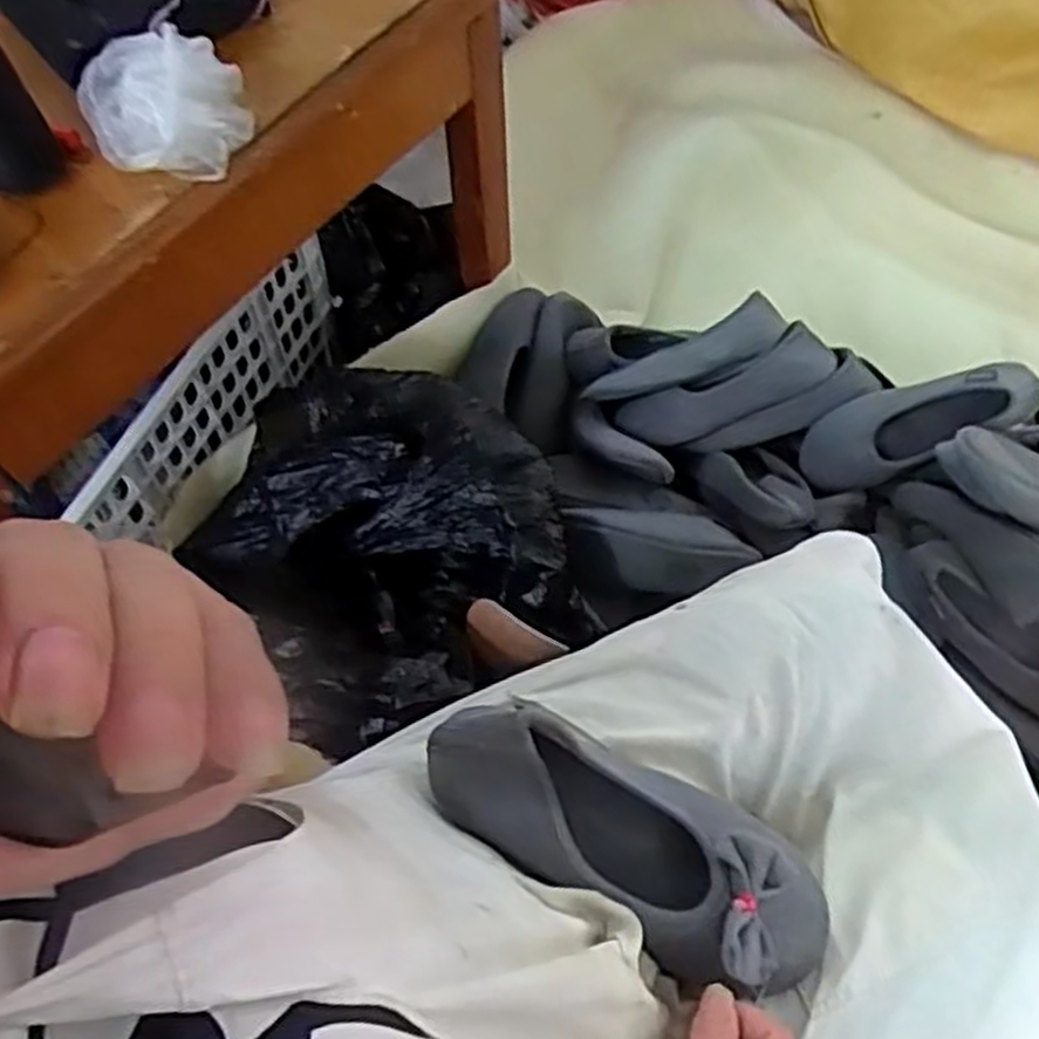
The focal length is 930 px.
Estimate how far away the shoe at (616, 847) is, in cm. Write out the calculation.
Edges: (455, 712), (816, 973)
Real size parallel to the image plane ≈ 24.4 cm
Apparent size = √((816 − 455)² + (973 − 712)²) = 445 px
Depth = focal length × real size / apparent size = 930 × 24.4 / 445 = 51.0 cm
